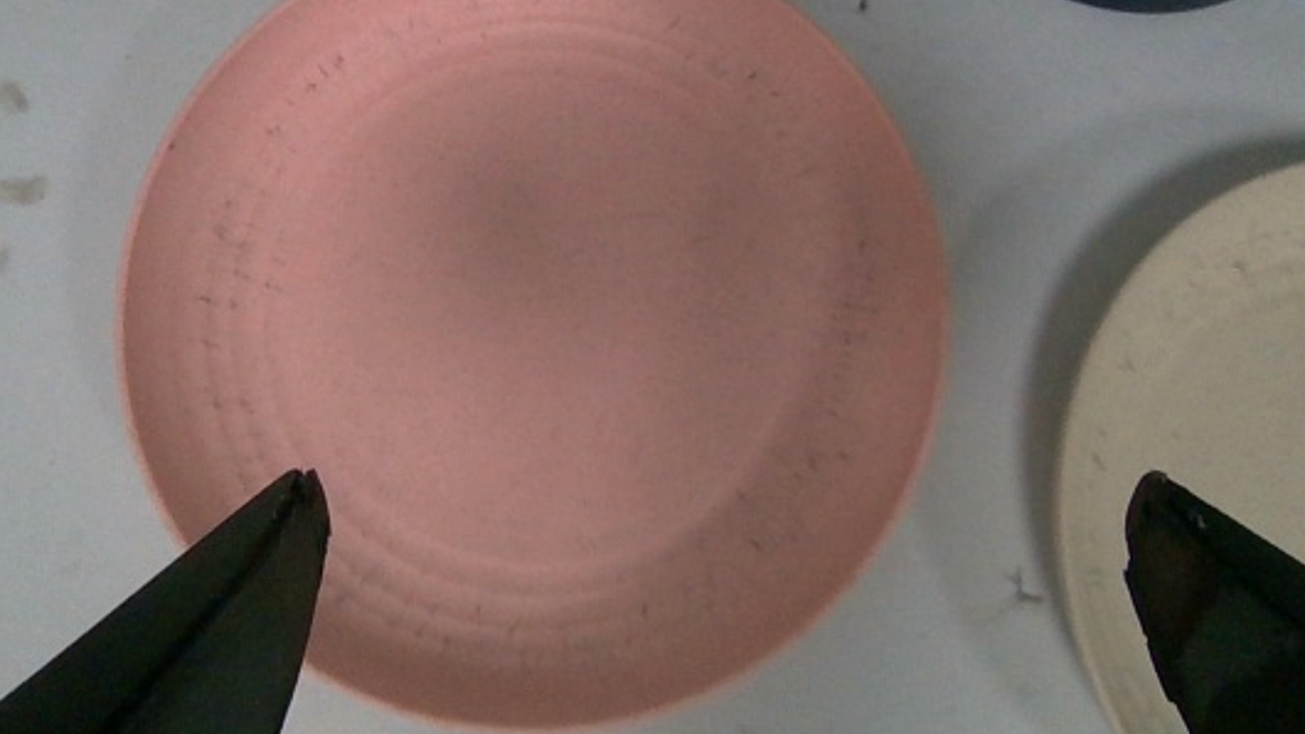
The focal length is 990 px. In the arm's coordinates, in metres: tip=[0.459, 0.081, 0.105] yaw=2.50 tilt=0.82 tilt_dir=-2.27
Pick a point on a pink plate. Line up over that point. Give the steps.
Pink plate: pixel (538, 240)
Going straight down, the gripper lands at: (594, 536)
Error right in the image ≈ -0.020 m
Error up in the image ≈ 0.086 m
Image right, in the arm's axes = (cos(yaw), sin(yaw)) = (cos(2.50), sin(2.50)) = (-0.801, 0.598)
Image up, in the arm's axes = (-sin(yaw), cos(yaw)) = (-0.598, -0.801)
Move = error right × image right + error up × image up = -0.020 × (-0.801, 0.598) + 0.086 × (-0.598, -0.801) = (-0.035, -0.081) m
Target = tip + move = (0.459, 0.081) + (-0.035, -0.081) = (0.424, 0.000) m
Length of the move = √((-0.035)² + (-0.081)²) = 0.088 m
Lined up to begin with (within 0.02 m)? 0.088 ≥ 0.02, so no
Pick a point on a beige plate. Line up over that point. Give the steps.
Beige plate: pixel (1244, 370)
Going straight down, the gripper lands at: (594, 536)
Error right in the image ≈ 0.196 m
Error up in the image ≈ 0.052 m
Image right, in the arm's axes = (cos(yaw), sin(yaw)) = (cos(2.50), sin(2.50)) = (-0.801, 0.598)
Image up, in the arm's axes = (-sin(yaw), cos(yaw)) = (-0.598, -0.801)
Move = error right × image right + error up × image up = 0.196 × (-0.801, 0.598) + 0.052 × (-0.598, -0.801) = (-0.188, 0.076) m
Target = tip + move = (0.459, 0.081) + (-0.188, 0.076) = (0.271, 0.157) m
Length of the move = √((-0.188)² + 0.076²) = 0.203 m
Lined up to begin with (within 0.02 m)? 0.203 ≥ 0.02, so no
